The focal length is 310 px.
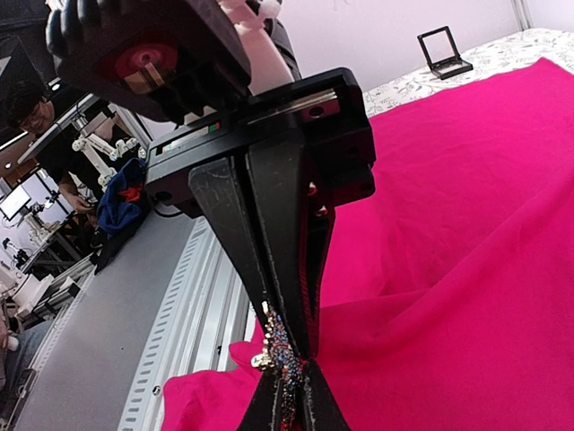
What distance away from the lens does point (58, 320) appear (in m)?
0.52

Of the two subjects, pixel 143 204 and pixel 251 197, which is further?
pixel 143 204

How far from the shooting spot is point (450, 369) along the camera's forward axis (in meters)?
0.14

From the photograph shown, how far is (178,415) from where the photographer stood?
18.8 cm

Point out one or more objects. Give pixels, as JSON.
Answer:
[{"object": "person", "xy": [35, 116]}, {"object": "monitor", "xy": [13, 200]}]

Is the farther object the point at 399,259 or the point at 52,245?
the point at 52,245

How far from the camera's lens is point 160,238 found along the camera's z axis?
1.773 ft

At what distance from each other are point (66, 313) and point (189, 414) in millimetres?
538

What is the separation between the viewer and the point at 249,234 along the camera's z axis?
0.339 feet

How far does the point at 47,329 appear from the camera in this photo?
1.701 feet

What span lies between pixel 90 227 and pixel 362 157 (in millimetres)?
3820

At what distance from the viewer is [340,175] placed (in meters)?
0.15

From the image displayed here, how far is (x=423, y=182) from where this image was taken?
28.0cm

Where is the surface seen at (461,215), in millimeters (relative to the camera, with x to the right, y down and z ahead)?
(141, 2, 223)

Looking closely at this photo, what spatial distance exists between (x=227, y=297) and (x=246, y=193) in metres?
0.22

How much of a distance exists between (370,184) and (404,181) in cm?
17.1

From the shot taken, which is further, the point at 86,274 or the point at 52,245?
the point at 52,245

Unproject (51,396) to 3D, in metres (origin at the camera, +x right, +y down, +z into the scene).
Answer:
(-0.357, 0.274, 0.305)
